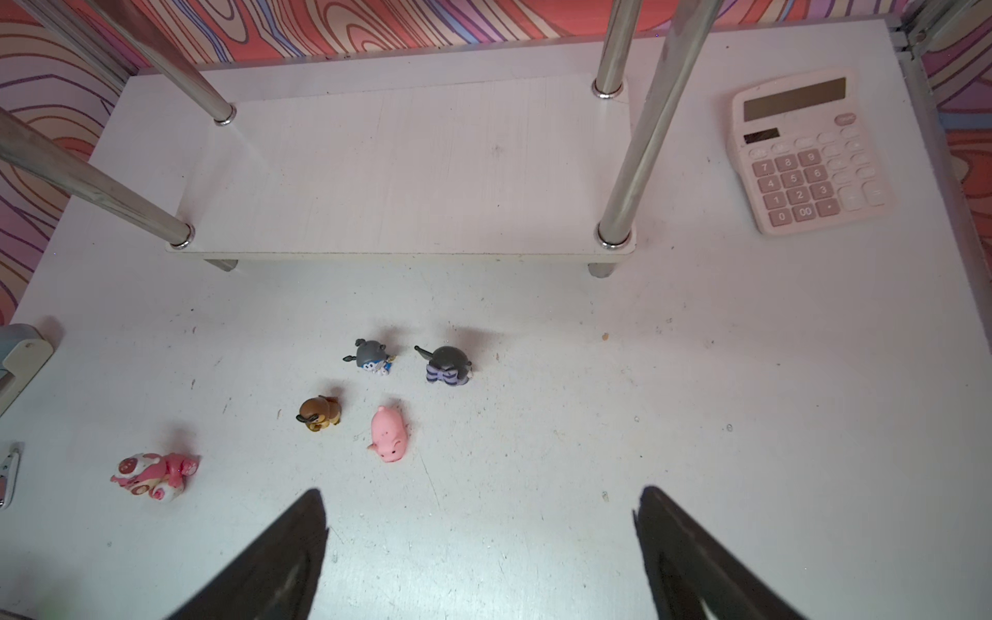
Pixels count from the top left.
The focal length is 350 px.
Q: A tally swapped the sizes of the two items. Which item, the pink bear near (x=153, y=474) or the calculator, did it record as the small one?
A: The calculator
Q: Which way, left or right in the camera's view, would the calculator move if kicked on the side turned away from the dark figurine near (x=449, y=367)?
A: Left
Q: Would a negative result for the width of the pink bear minus the width of the calculator indicate a calculation mistake?
A: No
Q: Asked to hand over the right-hand one of the two as seen in the picture, which would you give, the pink bear or the calculator?
A: The calculator
Q: To slide the dark figurine away from the pink bear, which way should I push it, right or left, from the camera's view?
A: Right
